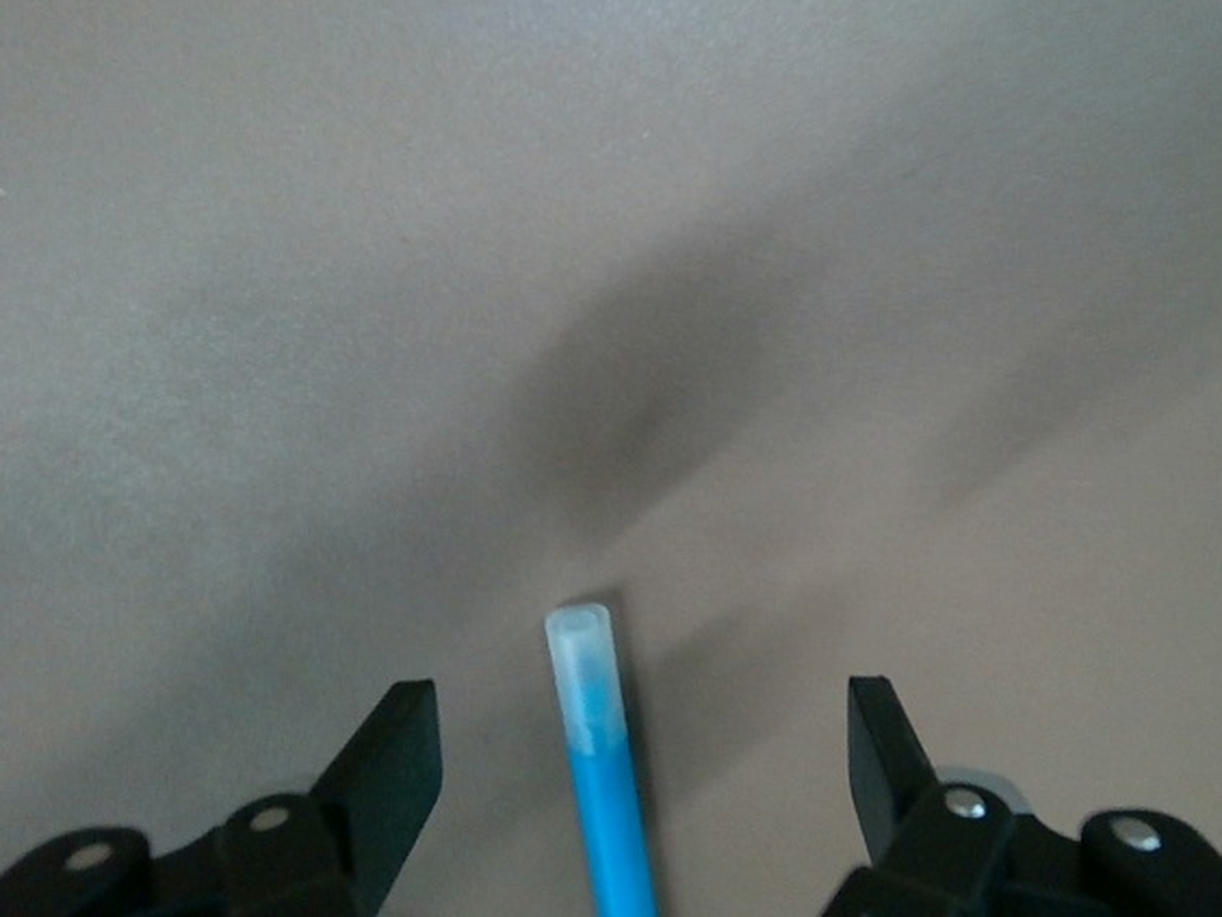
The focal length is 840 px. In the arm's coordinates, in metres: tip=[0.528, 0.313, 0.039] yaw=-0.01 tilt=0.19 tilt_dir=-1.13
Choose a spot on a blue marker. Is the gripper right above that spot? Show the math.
Blue marker: pixel (579, 629)
Spot straight below the gripper: (637, 591)
Error right in the image ~ -0.015 m
Error up in the image ~ -0.006 m
Image right, in the arm's axes = (cos(yaw), sin(yaw)) = (cos(-0.01), sin(-0.01)) = (1.000, -0.010)
Image up, in the arm's axes = (-sin(yaw), cos(yaw)) = (0.010, 1.000)
Move = error right * image right + error up * image up = -0.015 * (1.000, -0.010) + (-0.006) * (0.010, 1.000) = (-0.015, -0.006) m
Target = tip + move = (0.528, 0.313) + (-0.015, -0.006) = (0.513, 0.307) m
Length of the move = sqrt((-0.015)**2 + (-0.006)**2) = 0.016 m
Lined up (within 0.02 m)? 0.016 < 0.02, so yes
